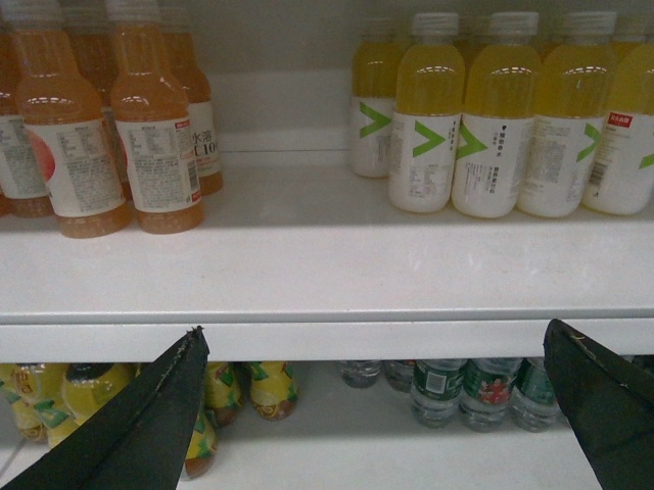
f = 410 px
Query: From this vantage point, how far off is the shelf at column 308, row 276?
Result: The camera is separated from the shelf at column 308, row 276 by 32.7 cm.
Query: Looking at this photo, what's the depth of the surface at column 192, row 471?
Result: The z-distance from the camera to the surface at column 192, row 471 is 47.0 cm.
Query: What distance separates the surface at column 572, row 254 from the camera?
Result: The surface at column 572, row 254 has a depth from the camera of 35.3 cm.
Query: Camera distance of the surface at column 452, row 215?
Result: Along the camera's viewing axis, the surface at column 452, row 215 is 42.5 cm out.
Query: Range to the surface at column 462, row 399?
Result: Judging by eye, the surface at column 462, row 399 is 53.2 cm from the camera.
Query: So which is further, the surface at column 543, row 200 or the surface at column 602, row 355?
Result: Of the surface at column 543, row 200 and the surface at column 602, row 355, the one with the larger depth is the surface at column 543, row 200.
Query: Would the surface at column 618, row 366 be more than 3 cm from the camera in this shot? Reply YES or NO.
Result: YES
